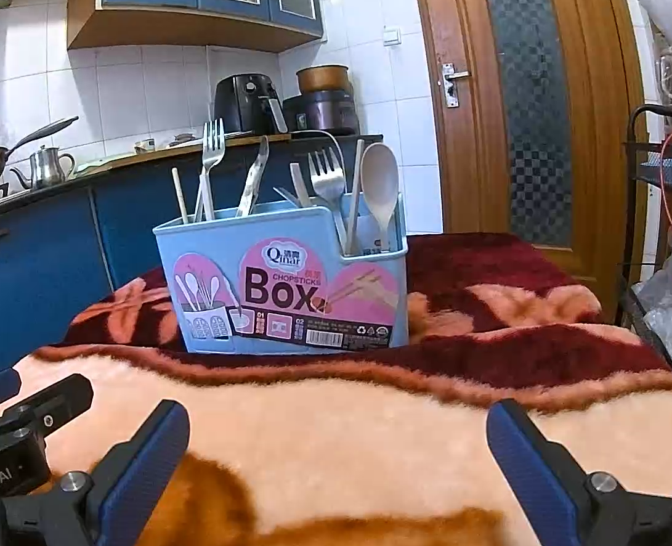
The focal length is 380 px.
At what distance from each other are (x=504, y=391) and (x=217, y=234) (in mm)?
214

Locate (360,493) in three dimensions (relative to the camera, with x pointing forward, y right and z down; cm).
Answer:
(14.6, 1.1, 9.7)

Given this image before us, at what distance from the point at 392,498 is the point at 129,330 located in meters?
0.331

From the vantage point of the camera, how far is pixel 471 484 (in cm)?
14.1

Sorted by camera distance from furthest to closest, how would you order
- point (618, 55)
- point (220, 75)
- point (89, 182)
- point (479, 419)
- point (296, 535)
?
point (220, 75)
point (618, 55)
point (89, 182)
point (479, 419)
point (296, 535)

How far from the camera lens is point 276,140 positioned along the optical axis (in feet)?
3.538

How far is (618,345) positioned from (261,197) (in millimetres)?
1027

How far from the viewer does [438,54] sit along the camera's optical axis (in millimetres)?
1248

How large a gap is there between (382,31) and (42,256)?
1533mm

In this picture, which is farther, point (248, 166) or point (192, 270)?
point (248, 166)

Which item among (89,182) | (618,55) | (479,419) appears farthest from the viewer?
(618,55)

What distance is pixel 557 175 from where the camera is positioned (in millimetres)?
1210

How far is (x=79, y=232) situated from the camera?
0.664 m

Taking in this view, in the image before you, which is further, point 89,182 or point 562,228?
point 562,228

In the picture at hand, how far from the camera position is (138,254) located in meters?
0.791

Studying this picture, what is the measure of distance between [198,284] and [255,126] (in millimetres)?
1148

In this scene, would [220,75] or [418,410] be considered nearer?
[418,410]

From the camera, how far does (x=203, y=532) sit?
128 millimetres

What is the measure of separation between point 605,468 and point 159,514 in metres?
0.212

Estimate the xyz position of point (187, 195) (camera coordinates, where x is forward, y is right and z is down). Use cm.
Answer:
(88.5, -37.1, -19.8)

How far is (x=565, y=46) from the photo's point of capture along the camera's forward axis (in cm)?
101.4

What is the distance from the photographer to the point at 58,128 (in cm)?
70.4

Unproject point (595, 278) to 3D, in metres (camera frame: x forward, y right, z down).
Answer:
(1.233, 1.018, 0.007)
